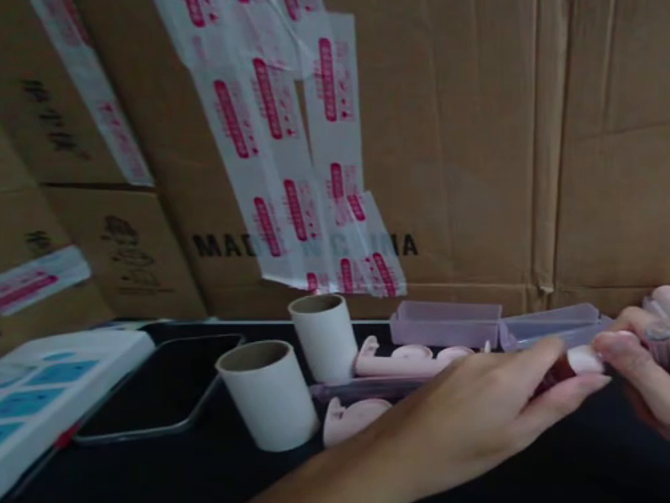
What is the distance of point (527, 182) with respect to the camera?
0.419 meters

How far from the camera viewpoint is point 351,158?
46.7 centimetres

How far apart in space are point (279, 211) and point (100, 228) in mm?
176

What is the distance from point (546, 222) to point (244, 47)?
33.1 centimetres

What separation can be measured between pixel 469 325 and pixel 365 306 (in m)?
0.141

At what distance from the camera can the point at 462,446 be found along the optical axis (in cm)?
19.4

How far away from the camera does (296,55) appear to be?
0.434m

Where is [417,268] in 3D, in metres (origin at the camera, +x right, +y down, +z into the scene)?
(0.086, 0.024, 0.509)

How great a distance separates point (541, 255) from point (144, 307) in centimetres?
46.3

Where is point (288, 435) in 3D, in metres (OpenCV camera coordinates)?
(-0.032, 0.178, 0.358)

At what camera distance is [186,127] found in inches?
19.99

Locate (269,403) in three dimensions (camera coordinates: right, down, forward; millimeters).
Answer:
(-41, 139, 345)

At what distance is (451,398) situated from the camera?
0.206 meters

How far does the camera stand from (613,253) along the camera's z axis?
42.7 centimetres

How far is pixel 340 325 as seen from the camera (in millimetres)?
423

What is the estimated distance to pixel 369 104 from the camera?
0.436 m

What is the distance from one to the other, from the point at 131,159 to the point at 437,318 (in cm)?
34.2

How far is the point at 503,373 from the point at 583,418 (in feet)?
0.617
